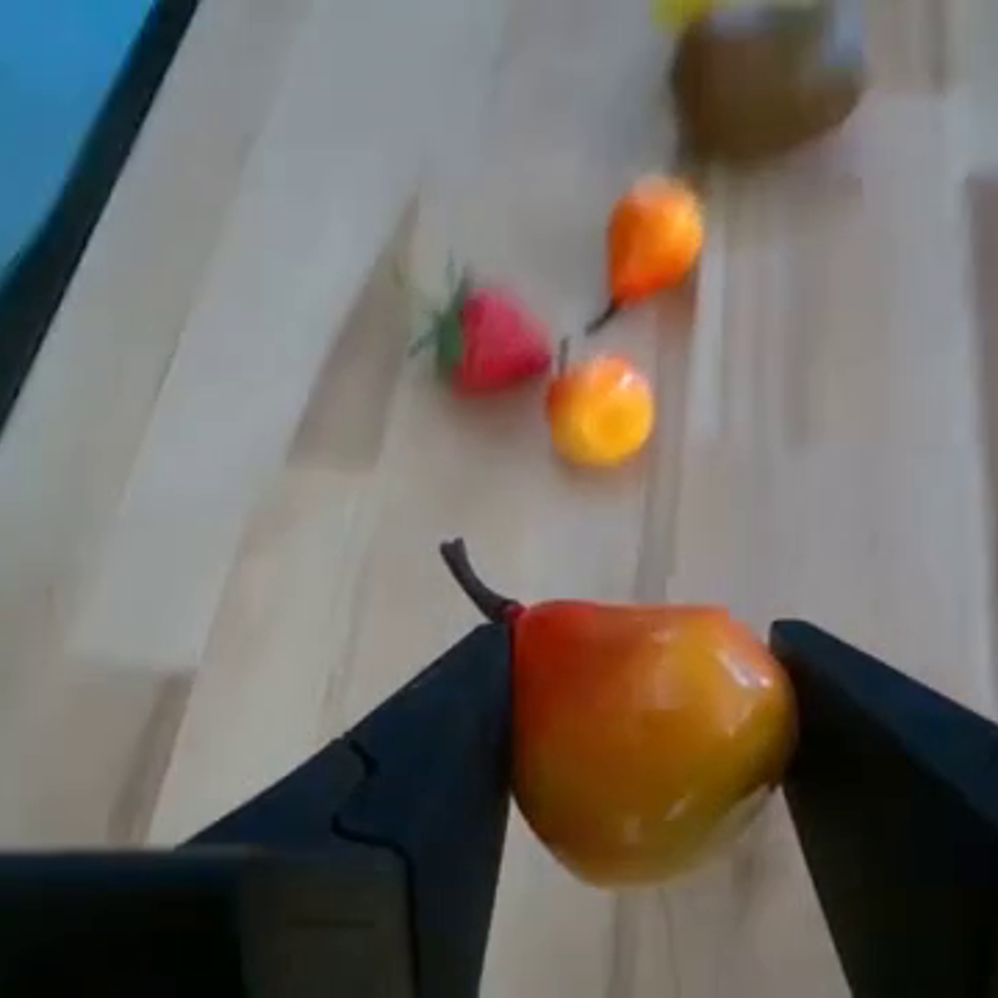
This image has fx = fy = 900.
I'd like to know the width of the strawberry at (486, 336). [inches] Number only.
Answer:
1.3
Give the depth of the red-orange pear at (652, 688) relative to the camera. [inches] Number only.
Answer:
3.4
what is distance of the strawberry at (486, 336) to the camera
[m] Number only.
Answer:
0.267
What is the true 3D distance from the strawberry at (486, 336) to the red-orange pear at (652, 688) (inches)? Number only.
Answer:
7.7
